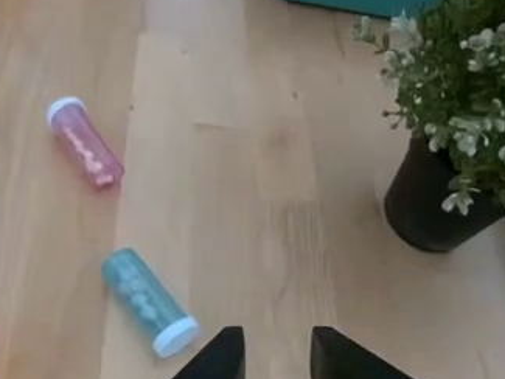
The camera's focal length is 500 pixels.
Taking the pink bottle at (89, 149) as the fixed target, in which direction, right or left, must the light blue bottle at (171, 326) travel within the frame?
left
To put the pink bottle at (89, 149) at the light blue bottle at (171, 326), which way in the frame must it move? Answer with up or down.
down
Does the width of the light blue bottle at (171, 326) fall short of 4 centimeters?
yep
